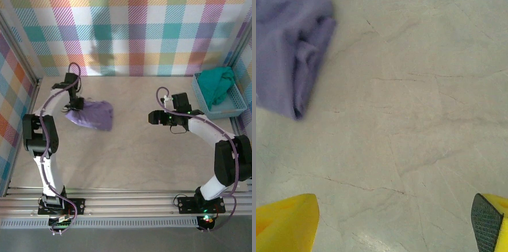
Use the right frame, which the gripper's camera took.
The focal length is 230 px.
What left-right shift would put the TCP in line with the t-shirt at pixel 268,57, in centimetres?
Something like 15.6 centimetres left.
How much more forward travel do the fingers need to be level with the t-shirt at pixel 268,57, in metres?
Still 0.216 metres.
